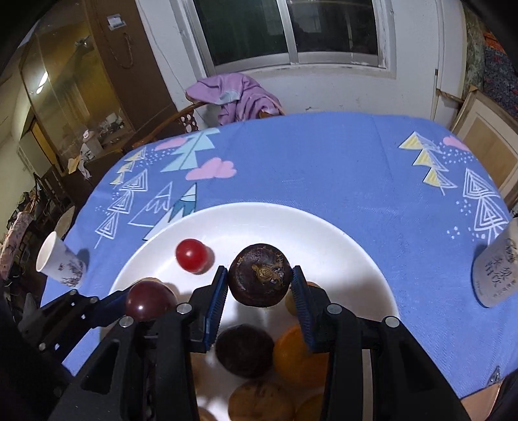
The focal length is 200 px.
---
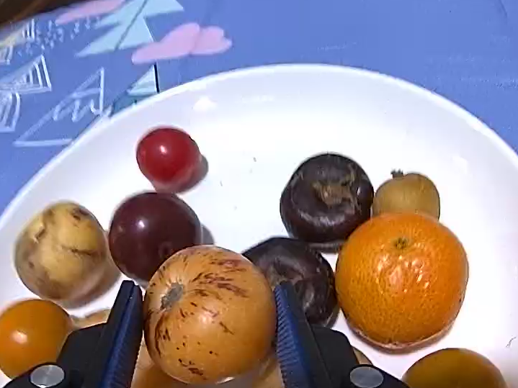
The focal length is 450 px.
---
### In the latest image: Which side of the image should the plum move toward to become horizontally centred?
right

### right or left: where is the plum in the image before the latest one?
left

